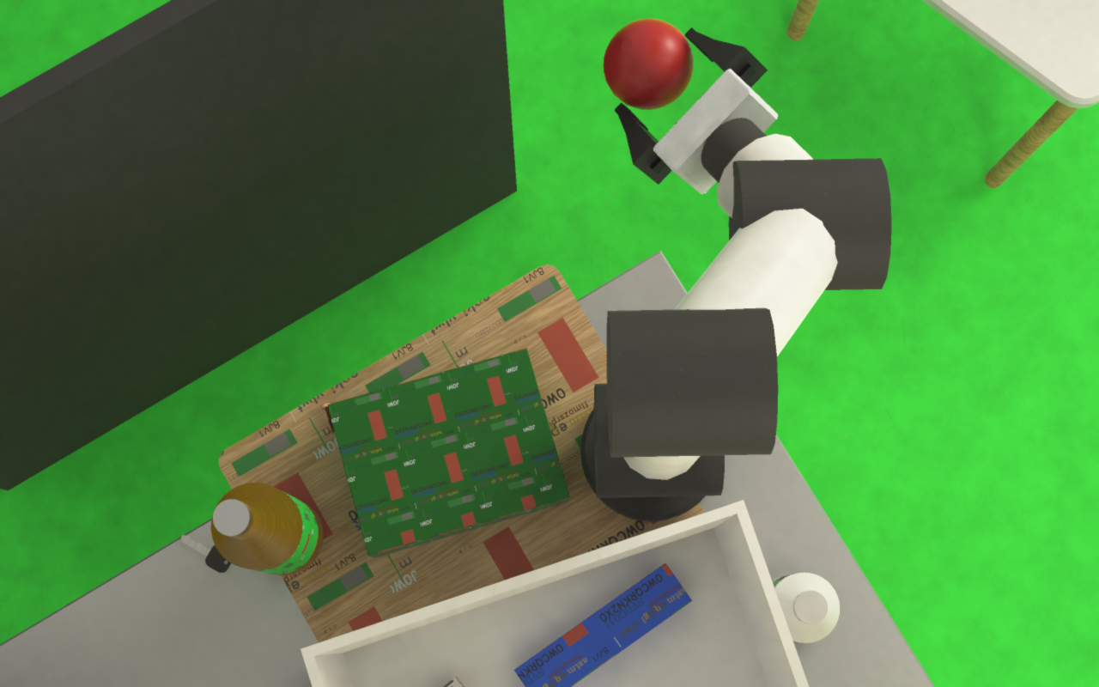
**Question:** Estimate the distance between the camera and the key at pixel [210, 555].
1: 276 cm
2: 175 cm
3: 71 cm
4: 112 cm
**Answer:** 2

**Question:** Let me check the distance from the key at pixel [210, 555] to the bottle at pixel [266, 530].
1: 9 cm
2: 5 cm
3: 15 cm
4: 24 cm
**Answer:** 4

**Question:** For the log: distance between pixel [809, 295] and the box at pixel [606, 632]?
1: 26 cm
2: 8 cm
3: 14 cm
4: 50 cm
**Answer:** 4

**Question:** Measure pixel [1042, 299] to pixel [646, 632], straight line.
1: 27 cm
2: 13 cm
3: 58 cm
4: 125 cm
**Answer:** 4

**Question:** Could you estimate how far pixel [809, 295] is from the camera?
1: 71 cm
2: 135 cm
**Answer:** 2

